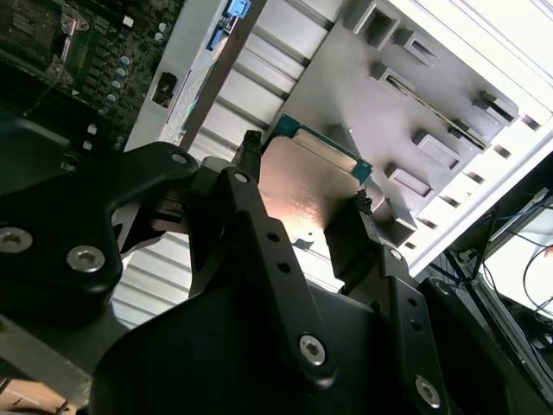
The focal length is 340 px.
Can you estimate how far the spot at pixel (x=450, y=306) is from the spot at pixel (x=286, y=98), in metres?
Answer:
Around 0.303 metres
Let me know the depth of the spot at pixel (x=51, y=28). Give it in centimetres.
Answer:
Around 31.1 centimetres
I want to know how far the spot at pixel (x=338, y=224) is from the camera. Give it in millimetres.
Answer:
Around 150 millimetres
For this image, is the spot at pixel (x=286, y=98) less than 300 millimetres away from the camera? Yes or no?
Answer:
No
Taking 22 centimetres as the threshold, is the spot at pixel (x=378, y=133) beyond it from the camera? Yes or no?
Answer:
Yes
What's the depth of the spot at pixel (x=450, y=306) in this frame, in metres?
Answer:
Around 0.102 metres
